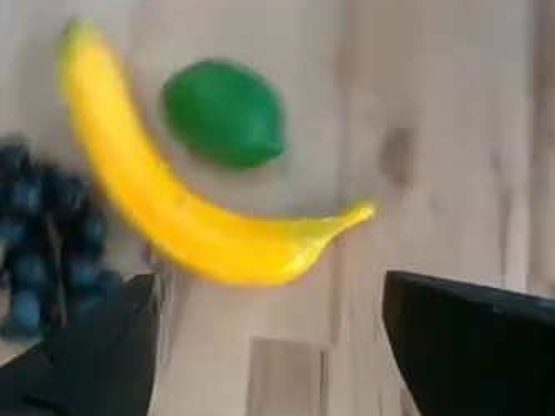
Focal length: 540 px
**You're trying to reach the green avocado at pixel (219,99). Move left or right?
A: right
B: left**
B

**fingertips—the banana at pixel (244,250) distance?
A: 3.1 inches
B: 5.8 inches
C: 1.6 inches
D: 10.8 inches**
B

**Question for the scene: gripper goes 10 inches ahead in its facing direction — is the green avocado at pixel (219,99) still beyond it?
A: No
B: Yes**
A

